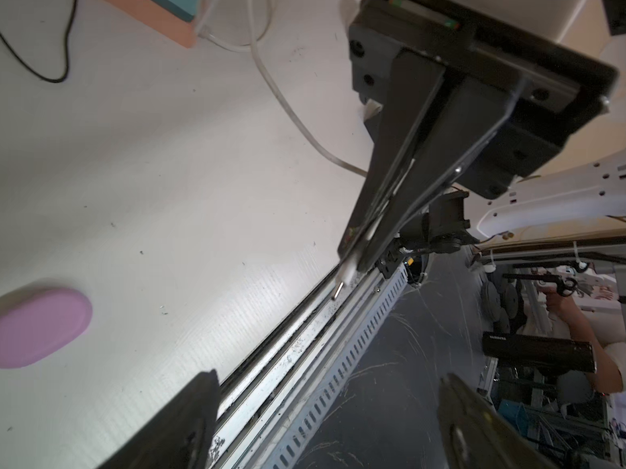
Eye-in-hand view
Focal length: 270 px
For my depth test, please say which of the black bar located at (537, 352) and the point at (364, 48) is the farther object.
Answer:
the black bar located at (537, 352)
In this photo, does the point at (601, 161) lie less than 500 mm from the point the shot was taken from?
Answer:
yes
Could you estimate how far the point at (357, 208) is from the camera?
Answer:
roughly 120 mm
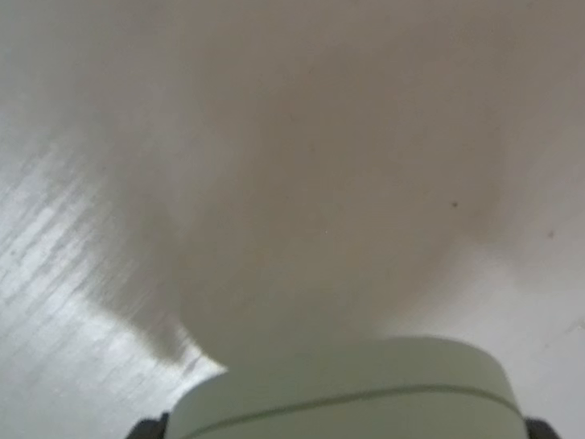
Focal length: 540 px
In this photo, does the point at (92, 129) lie less than 40 mm from the point the shot was taken from?
Answer:
no
Could you estimate how far the point at (393, 310) is from the camera?
Answer:
roughly 116 mm
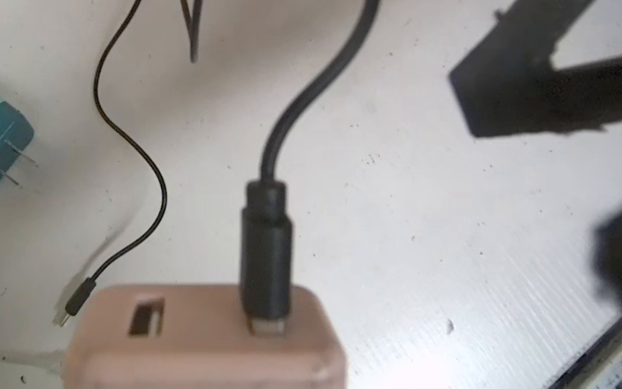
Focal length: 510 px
In this photo, does the point at (560, 202) lie less than 600 mm from the point the shot was taken from?
Answer:
yes
Could you estimate how far the point at (18, 225) is from the camera?
Answer:
roughly 231 mm
